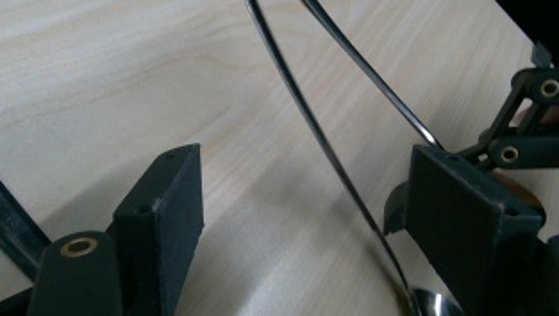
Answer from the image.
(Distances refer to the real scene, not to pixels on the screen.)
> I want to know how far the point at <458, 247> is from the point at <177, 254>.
I'd say 5.7 centimeters.
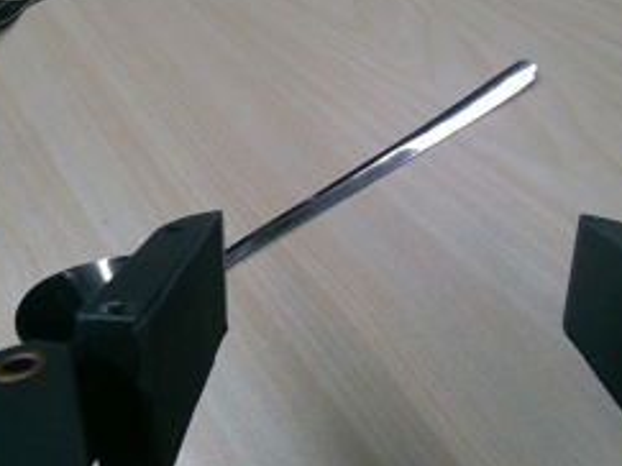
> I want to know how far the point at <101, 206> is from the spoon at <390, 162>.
I'd say 9.8 centimeters.
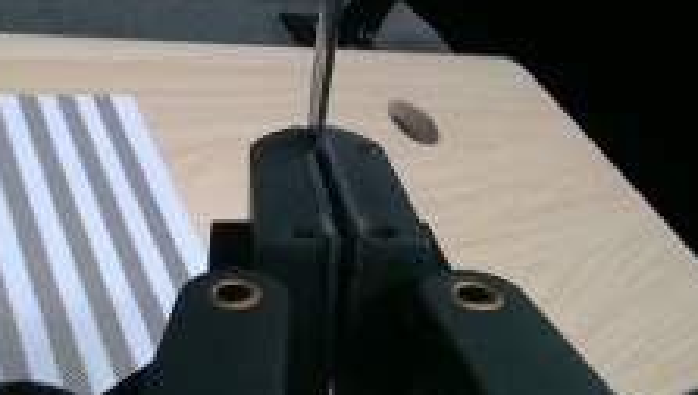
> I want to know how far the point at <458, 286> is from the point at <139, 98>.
I'd say 36.4 centimeters.
